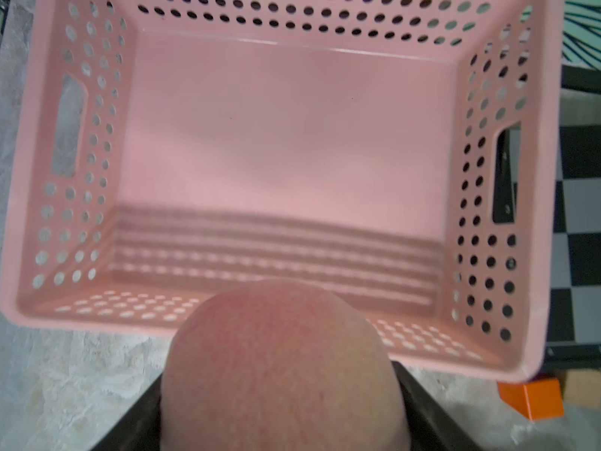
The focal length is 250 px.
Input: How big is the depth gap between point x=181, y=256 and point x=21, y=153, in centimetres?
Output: about 7.5 centimeters
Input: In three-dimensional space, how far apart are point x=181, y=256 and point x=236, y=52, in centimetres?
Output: about 18.9 centimeters
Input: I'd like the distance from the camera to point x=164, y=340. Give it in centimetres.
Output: about 22.7 centimeters
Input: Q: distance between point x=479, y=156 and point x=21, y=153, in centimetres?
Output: about 33.2 centimeters
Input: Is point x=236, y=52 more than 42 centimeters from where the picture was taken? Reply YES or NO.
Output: NO
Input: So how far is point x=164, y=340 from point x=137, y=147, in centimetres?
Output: about 17.3 centimeters
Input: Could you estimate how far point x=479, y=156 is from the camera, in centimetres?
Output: about 21.4 centimeters
